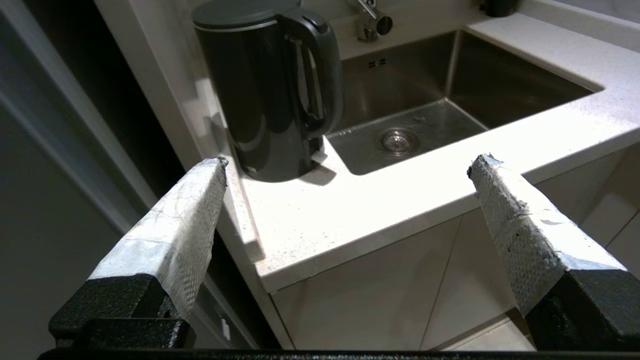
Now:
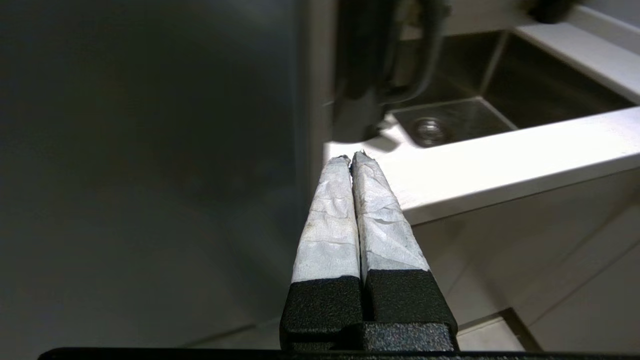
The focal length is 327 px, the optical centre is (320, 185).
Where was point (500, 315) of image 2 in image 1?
[507, 315]
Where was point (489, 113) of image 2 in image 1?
[459, 114]
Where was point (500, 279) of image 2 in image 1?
[488, 285]
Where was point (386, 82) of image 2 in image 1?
[306, 116]
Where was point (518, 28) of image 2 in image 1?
[469, 26]
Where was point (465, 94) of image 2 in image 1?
[433, 97]
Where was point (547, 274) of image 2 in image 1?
hidden
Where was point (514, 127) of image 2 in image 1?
[484, 127]
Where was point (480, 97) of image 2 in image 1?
[446, 98]
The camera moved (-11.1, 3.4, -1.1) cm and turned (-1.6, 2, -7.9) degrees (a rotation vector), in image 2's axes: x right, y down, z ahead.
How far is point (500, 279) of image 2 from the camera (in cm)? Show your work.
In image 1: (488, 285)
Lens distortion: small
With the camera's turn undone = (488, 285) rotated by (1.6, -2, 7.9) degrees = (458, 294)
Shift in x = 458 - 500 = -42 px
Pixels from centre = 458 - 320 = 138 px
Depth = (focal length * move right - pixels from centre * move ahead) / shift = (327 * (-11.1) - 138 * (-1.1)) / (-42) = (-3629.7 - (-151.8)) / (-42) = -3477.9 / (-42) = 82.8 cm
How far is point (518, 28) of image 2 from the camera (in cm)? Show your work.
In image 1: (469, 26)
Lens distortion: small
With the camera's turn undone = (469, 26) rotated by (1.6, -2, 7.9) degrees = (478, 39)
Shift in x = 478 - 518 = -40 px
Pixels from centre = 478 - 320 = 158 px
Depth = (focal length * move right - pixels from centre * move ahead) / shift = (327 * (-11.1) - 158 * (-1.1)) / (-40) = (-3629.7 - (-173.8)) / (-40) = -3455.9 / (-40) = 86.4 cm
